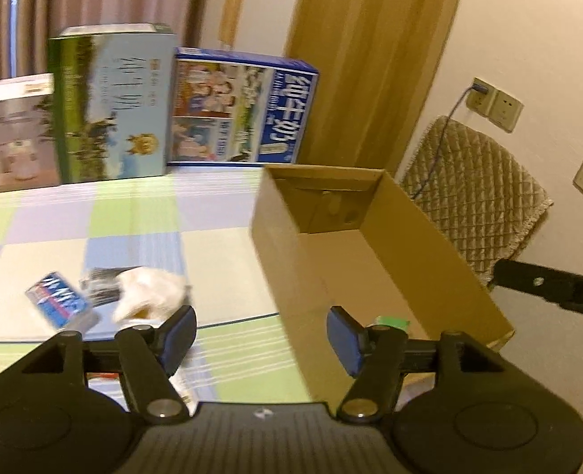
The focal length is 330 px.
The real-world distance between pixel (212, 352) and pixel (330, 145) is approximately 26.5 inches.
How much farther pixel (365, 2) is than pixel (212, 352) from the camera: 10.4 inches.
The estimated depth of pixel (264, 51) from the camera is 28.9 inches.
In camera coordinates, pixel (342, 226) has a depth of 23.2 inches.
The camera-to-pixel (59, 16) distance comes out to 33.7 inches.
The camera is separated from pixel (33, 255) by 14.8 inches.
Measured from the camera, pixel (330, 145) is 34.8 inches away.
